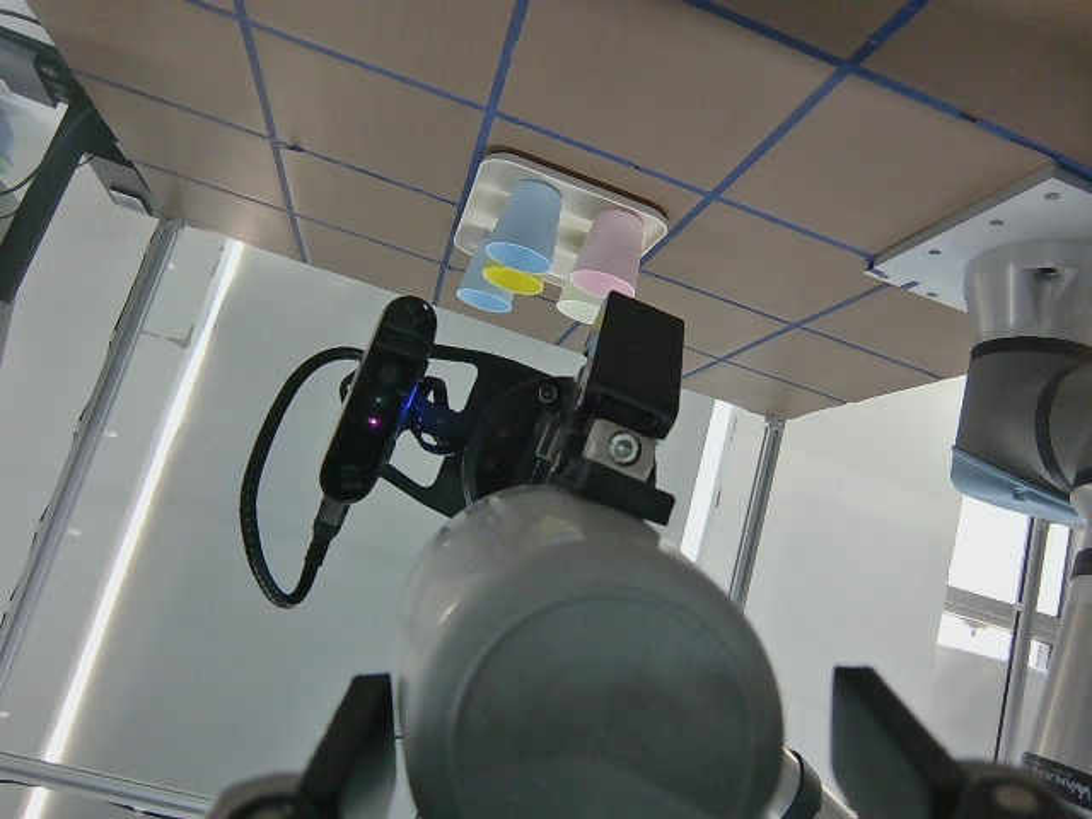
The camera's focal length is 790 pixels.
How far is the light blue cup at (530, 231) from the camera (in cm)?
86.9
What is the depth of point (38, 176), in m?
1.071
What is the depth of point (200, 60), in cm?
82.0
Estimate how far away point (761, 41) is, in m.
0.576
